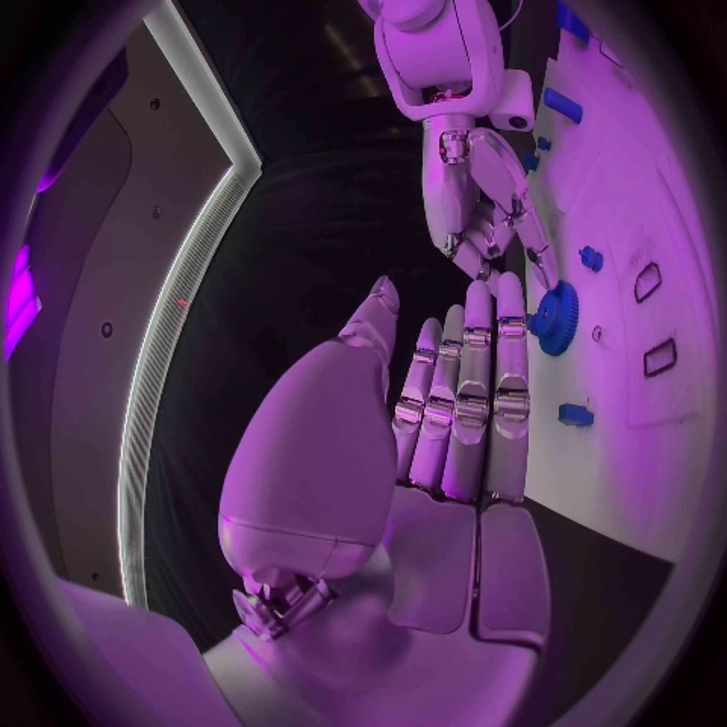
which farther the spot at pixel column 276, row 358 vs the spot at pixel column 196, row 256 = the spot at pixel column 196, row 256
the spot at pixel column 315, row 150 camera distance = 114.8cm
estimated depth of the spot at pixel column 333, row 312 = 75.0cm
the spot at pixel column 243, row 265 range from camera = 100.8cm
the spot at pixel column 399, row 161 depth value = 86.1cm
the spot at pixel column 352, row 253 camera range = 79.4cm
